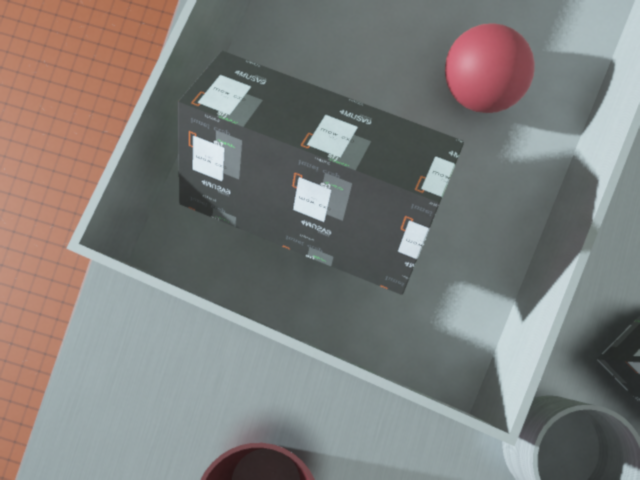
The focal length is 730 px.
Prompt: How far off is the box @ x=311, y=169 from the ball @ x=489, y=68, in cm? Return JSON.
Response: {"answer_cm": 18.0}

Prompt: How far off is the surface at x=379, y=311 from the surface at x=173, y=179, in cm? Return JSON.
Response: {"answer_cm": 19.3}

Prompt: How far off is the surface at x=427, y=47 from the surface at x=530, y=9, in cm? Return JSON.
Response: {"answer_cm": 9.1}

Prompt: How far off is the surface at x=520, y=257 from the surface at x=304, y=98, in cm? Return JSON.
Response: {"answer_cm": 23.1}

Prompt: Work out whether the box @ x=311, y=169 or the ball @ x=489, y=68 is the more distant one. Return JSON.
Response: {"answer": "ball"}

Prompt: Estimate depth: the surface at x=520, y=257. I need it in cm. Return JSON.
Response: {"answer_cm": 57.4}

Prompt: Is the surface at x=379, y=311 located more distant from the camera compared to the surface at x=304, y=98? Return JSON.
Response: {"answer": true}

